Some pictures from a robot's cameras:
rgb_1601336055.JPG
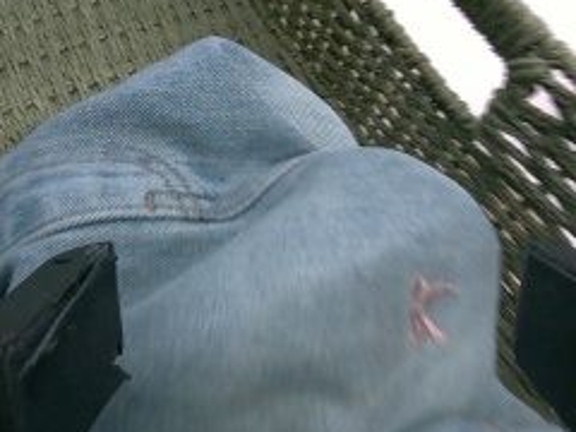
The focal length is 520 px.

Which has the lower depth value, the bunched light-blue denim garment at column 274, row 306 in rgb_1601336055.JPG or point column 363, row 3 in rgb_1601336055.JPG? the bunched light-blue denim garment at column 274, row 306 in rgb_1601336055.JPG
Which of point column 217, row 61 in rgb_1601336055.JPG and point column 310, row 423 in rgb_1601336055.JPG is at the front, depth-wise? point column 310, row 423 in rgb_1601336055.JPG
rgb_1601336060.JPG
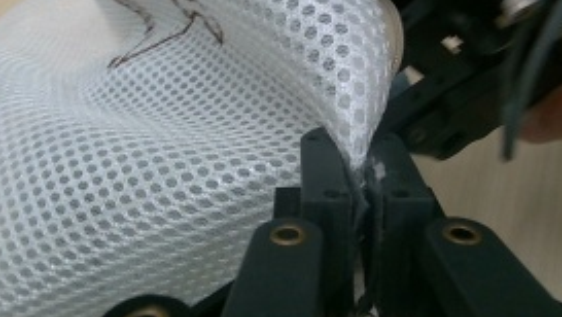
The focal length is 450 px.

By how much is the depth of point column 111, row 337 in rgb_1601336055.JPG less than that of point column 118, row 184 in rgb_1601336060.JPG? 3.1 centimeters
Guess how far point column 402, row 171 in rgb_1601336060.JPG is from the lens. 8.4 centimeters
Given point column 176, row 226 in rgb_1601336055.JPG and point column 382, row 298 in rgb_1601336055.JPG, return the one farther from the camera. point column 176, row 226 in rgb_1601336055.JPG
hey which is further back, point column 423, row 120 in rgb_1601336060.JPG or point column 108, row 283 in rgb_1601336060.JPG point column 423, row 120 in rgb_1601336060.JPG
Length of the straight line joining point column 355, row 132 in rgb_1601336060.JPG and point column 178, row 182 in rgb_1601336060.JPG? 4.9 centimeters
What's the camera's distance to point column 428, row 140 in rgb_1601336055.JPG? 23.8 centimeters
